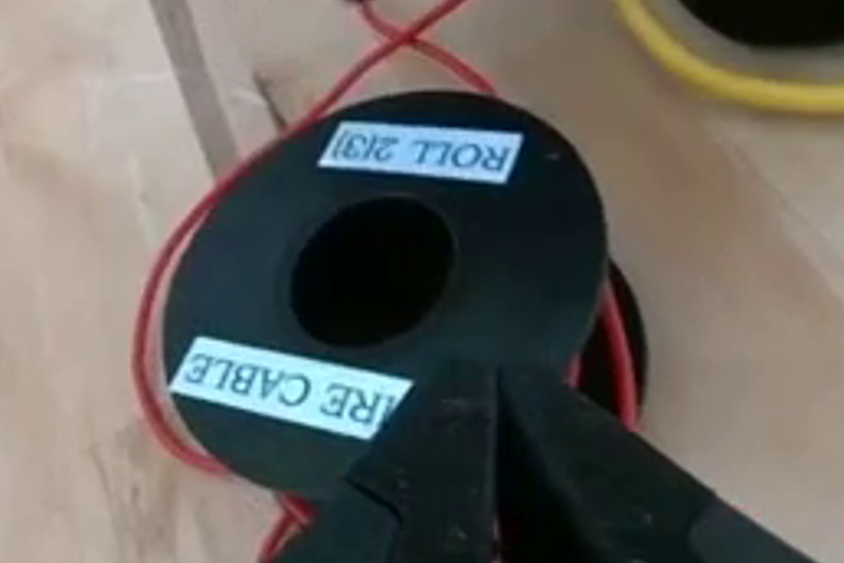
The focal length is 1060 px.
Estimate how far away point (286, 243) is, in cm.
15.9
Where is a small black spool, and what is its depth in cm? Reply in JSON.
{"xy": [400, 247], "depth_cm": 16.1}
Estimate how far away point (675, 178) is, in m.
0.184
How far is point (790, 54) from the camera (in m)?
0.188
